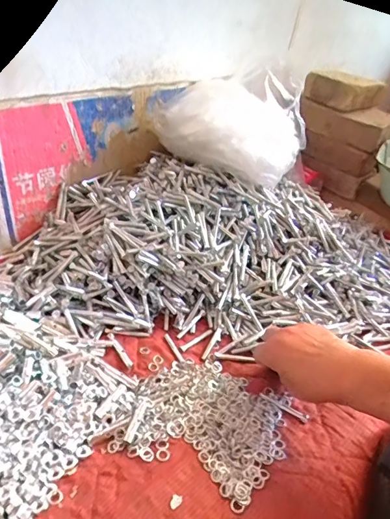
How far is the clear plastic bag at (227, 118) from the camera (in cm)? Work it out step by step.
Opposite edges: (152, 125), (305, 125)
Real size ≈ 24.4 cm
Size in pixels = 305 - 152 = 153 px
Focal length ≈ 410 px
Distance from the camera = focal length * real size / size in pixels = 410 * 24.4 / 153 = 65.4 cm
